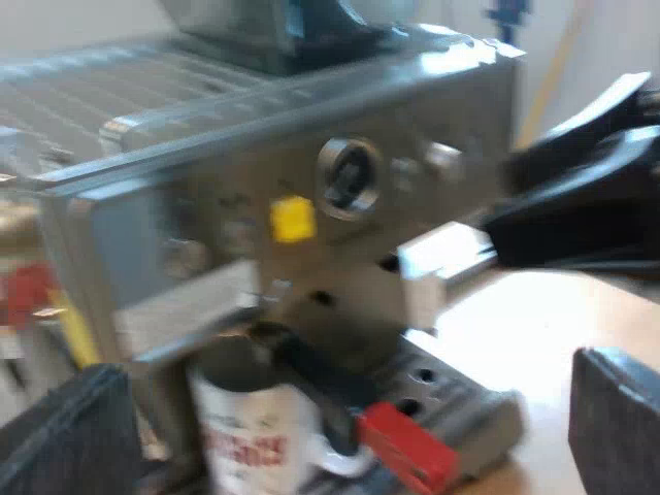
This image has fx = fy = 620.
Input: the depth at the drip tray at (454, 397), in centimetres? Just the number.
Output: 51.6
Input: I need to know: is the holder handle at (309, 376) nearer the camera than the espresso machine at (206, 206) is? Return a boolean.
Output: False
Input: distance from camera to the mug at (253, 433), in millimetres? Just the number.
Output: 405
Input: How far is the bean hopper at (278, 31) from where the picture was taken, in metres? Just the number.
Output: 0.346
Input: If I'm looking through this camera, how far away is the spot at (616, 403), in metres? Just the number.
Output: 0.099
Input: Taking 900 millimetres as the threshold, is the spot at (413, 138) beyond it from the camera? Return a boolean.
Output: False
